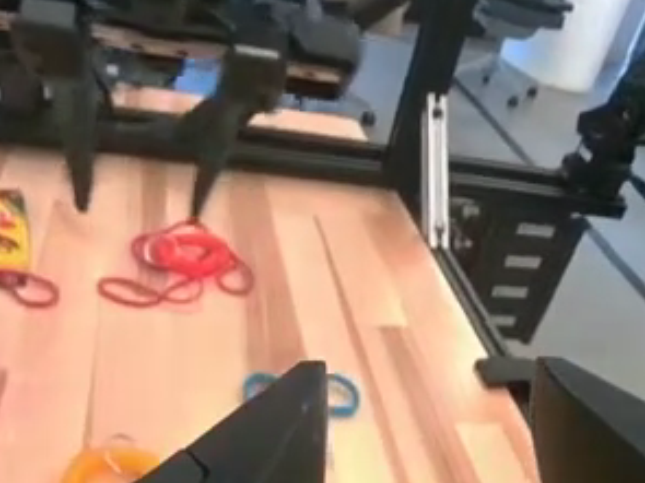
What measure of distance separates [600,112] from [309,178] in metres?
0.33

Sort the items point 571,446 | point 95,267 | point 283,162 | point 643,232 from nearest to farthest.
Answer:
point 571,446 → point 95,267 → point 283,162 → point 643,232

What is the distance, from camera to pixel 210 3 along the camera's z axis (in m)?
0.32

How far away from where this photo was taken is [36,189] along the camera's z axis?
0.58m

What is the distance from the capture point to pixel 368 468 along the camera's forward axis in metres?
0.40

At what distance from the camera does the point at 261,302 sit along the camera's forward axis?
513mm

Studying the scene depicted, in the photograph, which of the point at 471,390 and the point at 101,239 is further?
the point at 101,239

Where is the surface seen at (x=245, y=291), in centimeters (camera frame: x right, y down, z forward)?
(-5.5, 3.7, 52.2)

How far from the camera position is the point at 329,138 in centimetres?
75.4

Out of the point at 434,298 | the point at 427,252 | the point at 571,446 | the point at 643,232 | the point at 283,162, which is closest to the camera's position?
the point at 571,446

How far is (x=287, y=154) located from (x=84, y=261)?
260 mm

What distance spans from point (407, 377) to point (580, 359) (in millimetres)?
1738

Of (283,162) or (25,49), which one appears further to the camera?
(283,162)

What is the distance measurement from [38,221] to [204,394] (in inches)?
8.40

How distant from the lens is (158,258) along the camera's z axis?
1.740 feet

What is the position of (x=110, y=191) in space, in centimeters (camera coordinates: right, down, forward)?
(-17.5, -4.1, 60.5)

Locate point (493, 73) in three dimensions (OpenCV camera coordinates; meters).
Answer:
(0.970, -0.950, 3.979)

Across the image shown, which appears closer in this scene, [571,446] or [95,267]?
[571,446]

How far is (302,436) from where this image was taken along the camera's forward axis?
3.21 inches

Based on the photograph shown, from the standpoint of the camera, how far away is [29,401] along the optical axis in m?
0.39

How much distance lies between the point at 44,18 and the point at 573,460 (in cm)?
28.5

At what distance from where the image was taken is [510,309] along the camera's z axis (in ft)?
2.70

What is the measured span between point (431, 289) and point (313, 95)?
0.872ft
